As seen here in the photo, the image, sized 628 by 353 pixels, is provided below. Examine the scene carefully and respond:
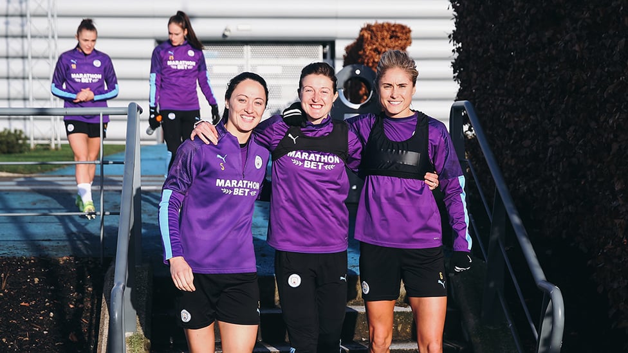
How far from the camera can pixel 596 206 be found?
3980 mm

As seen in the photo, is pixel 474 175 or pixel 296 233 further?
pixel 474 175

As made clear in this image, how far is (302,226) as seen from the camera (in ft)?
12.2

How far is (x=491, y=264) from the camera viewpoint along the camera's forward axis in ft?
14.9

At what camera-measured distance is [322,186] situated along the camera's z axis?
373cm

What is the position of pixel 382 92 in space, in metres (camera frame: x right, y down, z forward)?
(0.41, -0.50, 3.88)

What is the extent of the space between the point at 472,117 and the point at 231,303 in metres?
2.31

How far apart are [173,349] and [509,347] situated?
231 cm

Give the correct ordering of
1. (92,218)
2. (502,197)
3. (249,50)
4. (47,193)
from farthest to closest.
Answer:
1. (249,50)
2. (47,193)
3. (92,218)
4. (502,197)

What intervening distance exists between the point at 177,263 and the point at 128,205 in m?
0.89

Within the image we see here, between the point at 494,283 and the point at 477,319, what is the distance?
0.28m

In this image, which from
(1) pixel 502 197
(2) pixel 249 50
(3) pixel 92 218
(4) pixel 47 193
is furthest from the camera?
(2) pixel 249 50

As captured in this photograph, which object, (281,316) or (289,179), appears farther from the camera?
(281,316)

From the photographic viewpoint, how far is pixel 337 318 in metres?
3.81

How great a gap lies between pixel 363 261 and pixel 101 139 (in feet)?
8.36

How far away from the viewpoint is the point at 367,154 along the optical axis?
3924 mm

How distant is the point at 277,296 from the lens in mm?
4820

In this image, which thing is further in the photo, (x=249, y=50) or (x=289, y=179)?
(x=249, y=50)

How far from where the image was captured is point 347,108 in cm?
702

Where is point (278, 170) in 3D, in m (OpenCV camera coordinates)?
(-0.21, -0.04, 3.77)

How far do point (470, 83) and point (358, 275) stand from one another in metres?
2.27

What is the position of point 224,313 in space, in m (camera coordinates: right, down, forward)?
(-0.48, 0.73, 3.43)

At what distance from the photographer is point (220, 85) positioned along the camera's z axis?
16.4 meters
